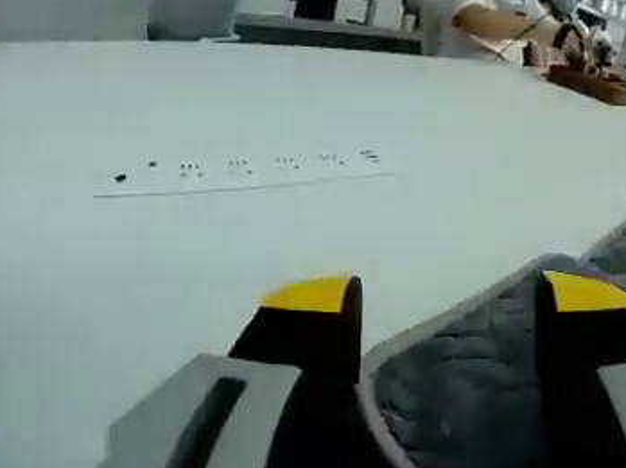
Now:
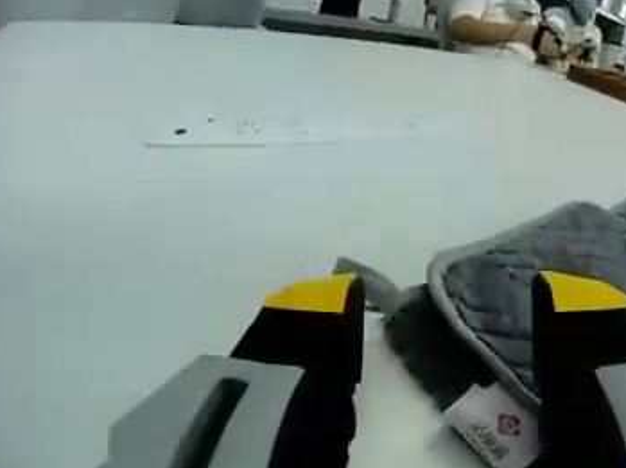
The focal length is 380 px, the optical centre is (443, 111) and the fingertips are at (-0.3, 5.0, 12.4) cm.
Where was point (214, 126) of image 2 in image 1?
[158, 171]
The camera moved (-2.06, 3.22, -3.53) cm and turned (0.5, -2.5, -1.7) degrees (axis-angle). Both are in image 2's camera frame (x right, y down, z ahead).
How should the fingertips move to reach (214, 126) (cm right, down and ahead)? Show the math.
In image 1: (158, 171)
Lens distortion: too large to triangulate
Depth ~ 27.4 cm
Right of the camera ~ -19.0 cm
Down from the camera ~ 1.2 cm
From the fingertips = (right, down, depth) - fingertips = (-19.0, 1.2, 27.4) - (-0.3, 5.0, 12.4) = (-18.7, -3.8, 15.0) cm
Would closing now pinch that exact spot? no
